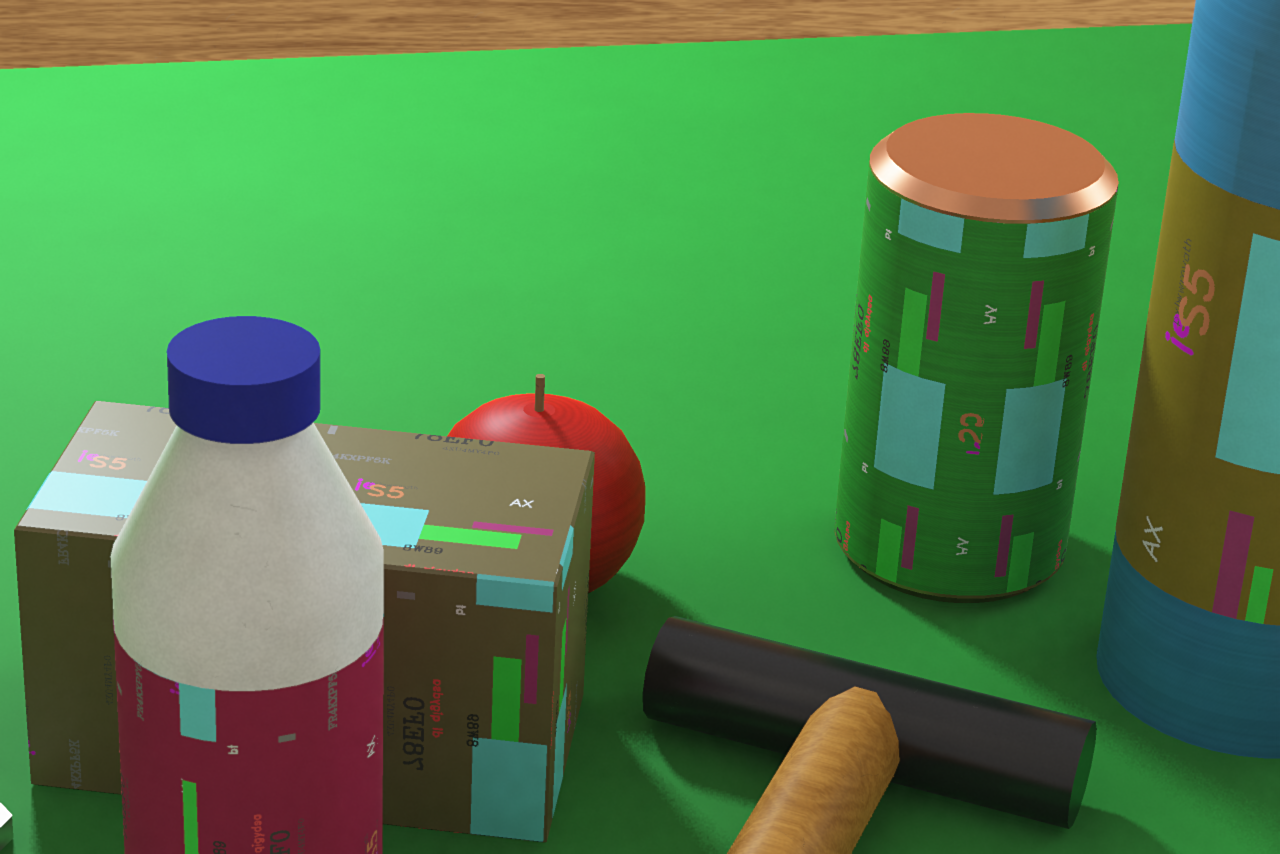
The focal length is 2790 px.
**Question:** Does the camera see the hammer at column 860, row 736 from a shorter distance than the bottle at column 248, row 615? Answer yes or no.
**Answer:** no

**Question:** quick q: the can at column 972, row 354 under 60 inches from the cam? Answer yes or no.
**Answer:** yes

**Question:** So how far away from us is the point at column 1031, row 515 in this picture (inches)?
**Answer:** roughly 29.9 inches

